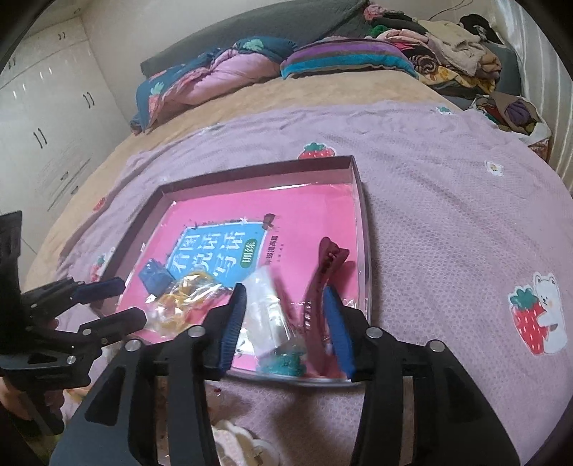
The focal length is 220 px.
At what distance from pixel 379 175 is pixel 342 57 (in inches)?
33.53

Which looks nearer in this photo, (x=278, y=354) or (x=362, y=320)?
(x=362, y=320)

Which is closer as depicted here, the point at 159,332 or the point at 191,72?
the point at 159,332

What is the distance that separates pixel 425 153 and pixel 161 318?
0.392 metres

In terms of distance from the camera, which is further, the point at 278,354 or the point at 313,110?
the point at 313,110

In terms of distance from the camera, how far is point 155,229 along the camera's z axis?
305mm

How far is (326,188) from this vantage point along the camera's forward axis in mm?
260

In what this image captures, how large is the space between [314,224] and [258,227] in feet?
0.205

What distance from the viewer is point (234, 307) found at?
9.7 centimetres

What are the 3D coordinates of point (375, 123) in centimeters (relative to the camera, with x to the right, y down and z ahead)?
(16.7, -20.6, 34.2)

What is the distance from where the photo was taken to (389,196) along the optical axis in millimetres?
221

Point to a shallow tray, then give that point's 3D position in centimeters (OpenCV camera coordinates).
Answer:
(361, 214), at (6.8, -1.8, 18.6)

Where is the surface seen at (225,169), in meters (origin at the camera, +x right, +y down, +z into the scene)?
(-0.100, -0.114, 0.355)

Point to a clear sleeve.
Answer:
(268, 312)

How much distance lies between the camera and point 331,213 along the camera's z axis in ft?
0.768

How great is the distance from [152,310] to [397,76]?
0.992 meters

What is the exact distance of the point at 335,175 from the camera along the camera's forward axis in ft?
0.834

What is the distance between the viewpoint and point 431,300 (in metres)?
0.140

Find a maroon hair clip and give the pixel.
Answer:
[318, 283]

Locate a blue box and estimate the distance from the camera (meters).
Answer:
(155,278), 0.203 meters

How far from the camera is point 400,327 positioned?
13.7 centimetres
